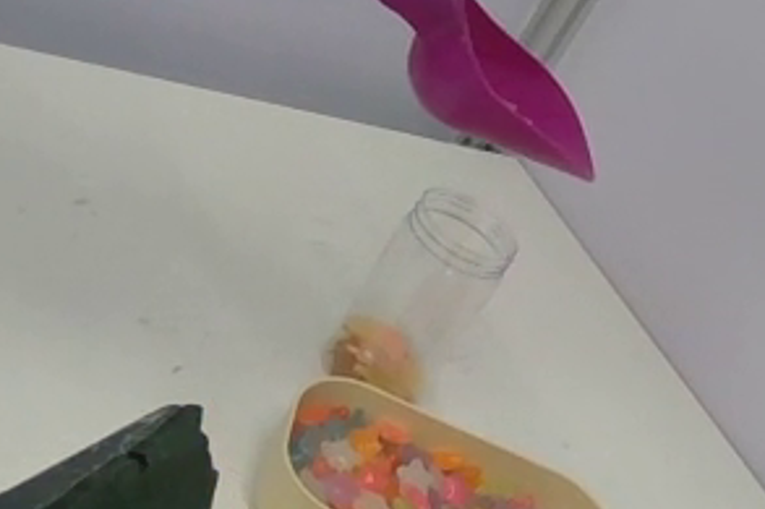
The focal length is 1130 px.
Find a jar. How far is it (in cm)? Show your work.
Location: (452, 246)
Endpoints: (374, 268), (465, 324)
Apparent span = sqrt((465 - 374)^2 + (324 - 268)^2) = 107 px
Physical span ≈ 5.9 cm
Distance = focal length * physical span / apparent span = 1130 * 5.9 / 107 = 62.3 cm
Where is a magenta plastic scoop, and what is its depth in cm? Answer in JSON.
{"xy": [481, 87], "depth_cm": 48.0}
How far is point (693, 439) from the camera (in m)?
0.830
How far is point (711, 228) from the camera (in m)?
0.890
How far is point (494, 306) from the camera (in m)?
0.824
